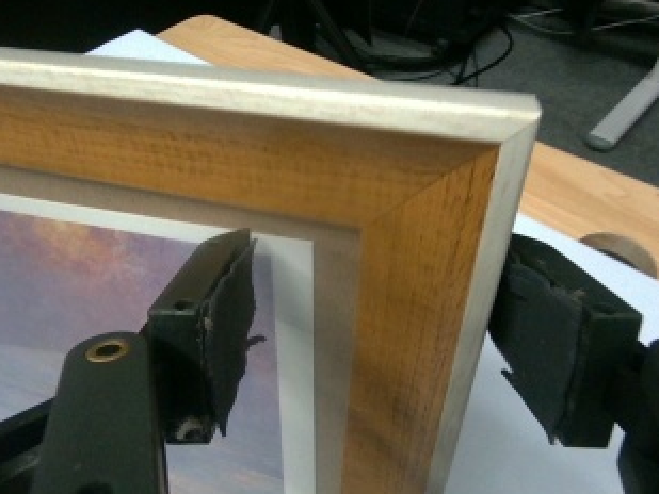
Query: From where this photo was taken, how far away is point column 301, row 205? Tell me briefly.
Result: Looks like 8.7 centimetres.
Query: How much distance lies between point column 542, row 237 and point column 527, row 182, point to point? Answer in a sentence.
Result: They're about 7.5 centimetres apart.
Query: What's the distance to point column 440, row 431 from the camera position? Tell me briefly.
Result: Somewhere near 9.8 centimetres.
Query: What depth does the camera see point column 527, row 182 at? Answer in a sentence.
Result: Point column 527, row 182 sits about 35.3 centimetres away.
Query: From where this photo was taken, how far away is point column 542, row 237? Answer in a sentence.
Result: Its depth is about 29.5 centimetres.
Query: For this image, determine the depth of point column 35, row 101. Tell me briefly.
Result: Roughly 8.7 centimetres.
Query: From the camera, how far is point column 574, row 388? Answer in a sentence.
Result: Point column 574, row 388 sits about 7.1 centimetres away.
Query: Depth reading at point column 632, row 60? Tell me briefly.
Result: Maybe 149.1 centimetres.
